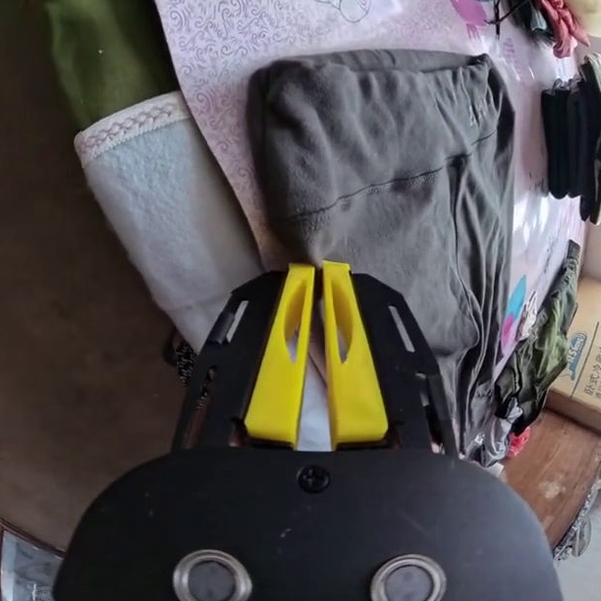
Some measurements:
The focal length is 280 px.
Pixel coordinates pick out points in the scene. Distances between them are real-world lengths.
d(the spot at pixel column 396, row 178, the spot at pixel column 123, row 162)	21.5 centimetres
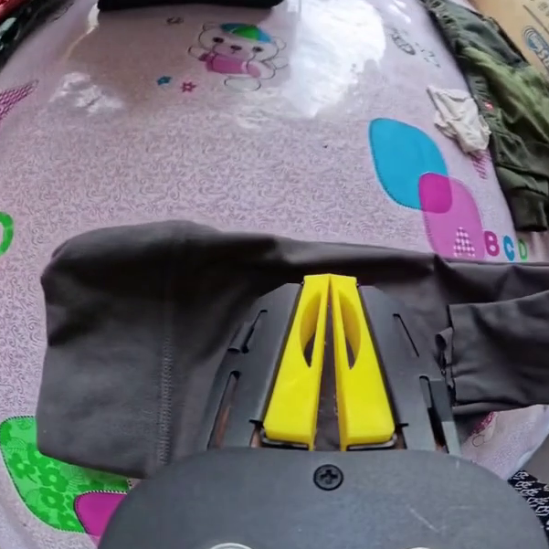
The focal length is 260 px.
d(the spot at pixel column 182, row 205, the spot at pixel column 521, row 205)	59.8 centimetres
